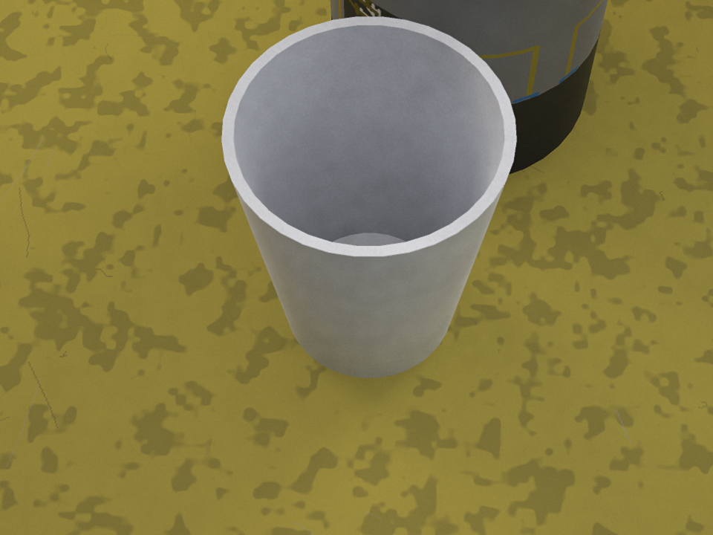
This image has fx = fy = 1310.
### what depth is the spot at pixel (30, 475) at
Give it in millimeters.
Approximately 385 mm

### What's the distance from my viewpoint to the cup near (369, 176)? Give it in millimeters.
Approximately 399 mm

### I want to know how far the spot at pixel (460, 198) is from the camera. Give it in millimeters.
Approximately 380 mm

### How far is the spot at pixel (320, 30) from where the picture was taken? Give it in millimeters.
Approximately 350 mm

